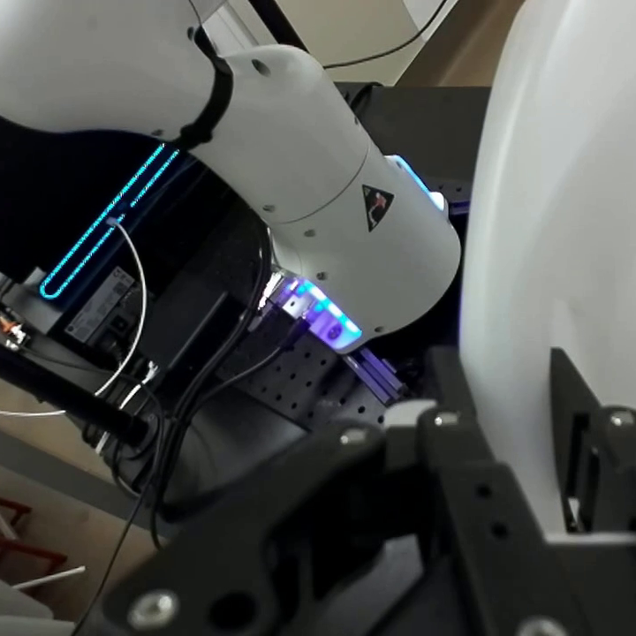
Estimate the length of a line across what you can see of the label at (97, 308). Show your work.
Actual size: about 10.0 cm
Edges: (74, 338), (126, 273)
Size in pixels = sqrt((126 - 74)^2 + (338 - 273)^2) = 83 px
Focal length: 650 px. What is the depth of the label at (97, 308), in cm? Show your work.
Depth = focal length * actual size / size in pixels = 650 * 10.0 / 83 = 78.3 cm
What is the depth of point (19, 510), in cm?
194.6
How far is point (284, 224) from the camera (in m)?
0.50
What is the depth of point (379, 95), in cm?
85.4
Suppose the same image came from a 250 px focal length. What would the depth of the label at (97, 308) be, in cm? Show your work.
Depth = focal length * actual size / size in pixels = 250 * 10.0 / 83 = 30.1 cm
